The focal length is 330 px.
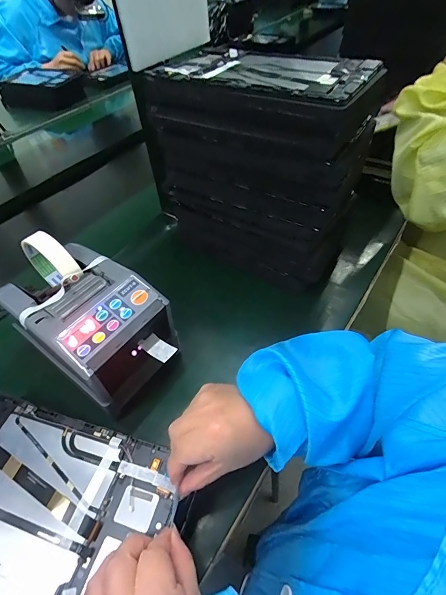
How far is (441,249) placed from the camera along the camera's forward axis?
2.191ft

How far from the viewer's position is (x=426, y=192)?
1.443ft

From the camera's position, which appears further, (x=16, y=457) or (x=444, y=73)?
(x=444, y=73)

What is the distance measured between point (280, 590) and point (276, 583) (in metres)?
0.013

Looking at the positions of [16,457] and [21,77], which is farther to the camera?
[21,77]

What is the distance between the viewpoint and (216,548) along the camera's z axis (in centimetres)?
29.8

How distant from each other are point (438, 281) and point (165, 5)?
62.5cm

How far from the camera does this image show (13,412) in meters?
0.336

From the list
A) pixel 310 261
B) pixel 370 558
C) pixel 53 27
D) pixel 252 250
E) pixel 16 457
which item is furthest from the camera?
pixel 53 27

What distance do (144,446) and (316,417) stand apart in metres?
0.161

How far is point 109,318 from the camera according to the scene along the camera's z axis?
31.3cm

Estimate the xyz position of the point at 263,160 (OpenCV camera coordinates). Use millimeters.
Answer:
(46, -157, 373)

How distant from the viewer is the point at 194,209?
49.1 centimetres

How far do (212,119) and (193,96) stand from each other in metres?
0.032

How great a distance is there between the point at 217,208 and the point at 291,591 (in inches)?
16.66

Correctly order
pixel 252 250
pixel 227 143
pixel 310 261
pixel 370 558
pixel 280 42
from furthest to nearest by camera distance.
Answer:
pixel 280 42 > pixel 252 250 > pixel 310 261 > pixel 227 143 > pixel 370 558

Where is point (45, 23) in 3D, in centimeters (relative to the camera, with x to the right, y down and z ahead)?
(-67.8, -104.6, 124.3)

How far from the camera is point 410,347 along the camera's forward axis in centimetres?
29.6

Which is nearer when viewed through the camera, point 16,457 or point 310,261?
point 16,457

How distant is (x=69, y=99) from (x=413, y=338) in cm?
135.9

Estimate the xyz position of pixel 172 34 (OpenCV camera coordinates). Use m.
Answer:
(-0.063, -0.328, 0.406)

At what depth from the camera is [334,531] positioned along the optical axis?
26.3cm

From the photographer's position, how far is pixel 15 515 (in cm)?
27.8
